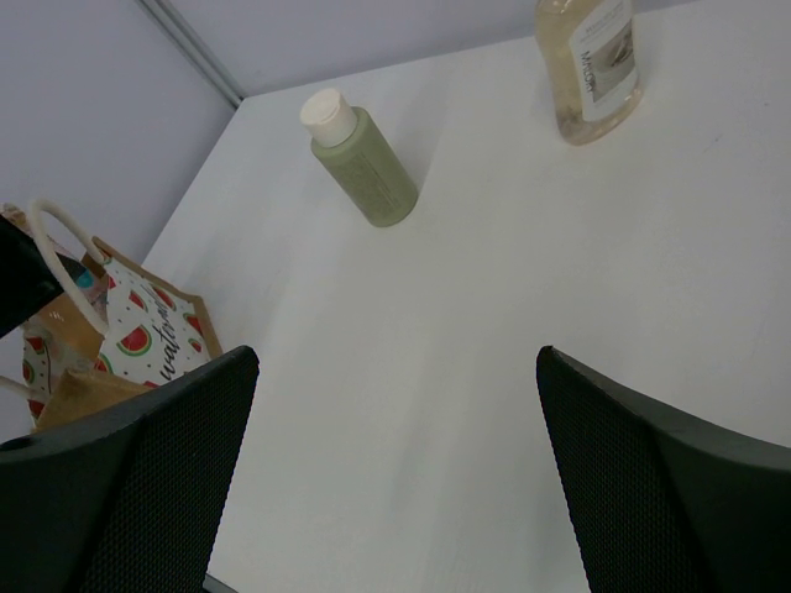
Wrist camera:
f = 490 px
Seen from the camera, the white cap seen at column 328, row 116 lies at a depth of 450 millimetres.
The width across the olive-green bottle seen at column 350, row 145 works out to 65 millimetres.
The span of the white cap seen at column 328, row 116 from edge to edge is 45 millimetres.
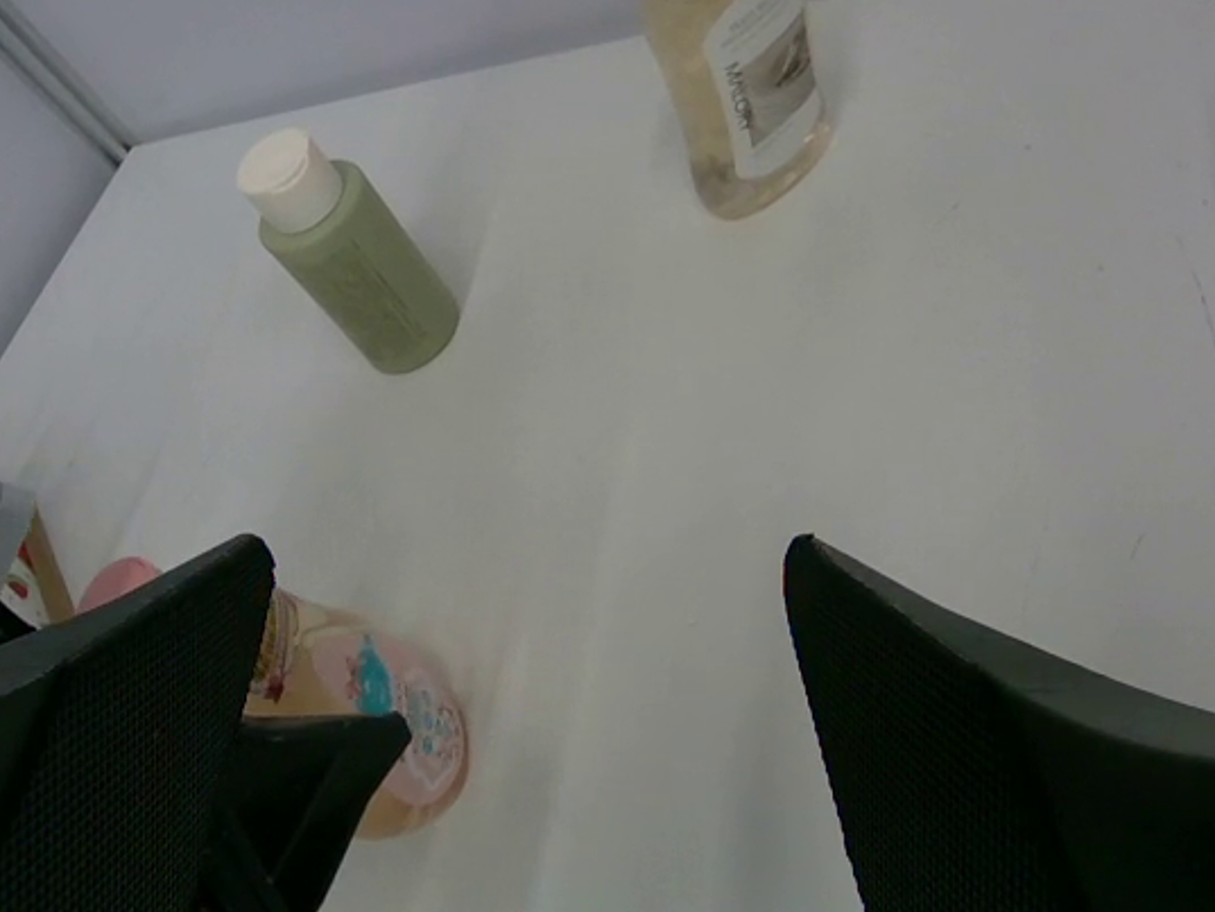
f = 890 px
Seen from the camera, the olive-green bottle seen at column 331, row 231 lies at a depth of 477 millimetres.
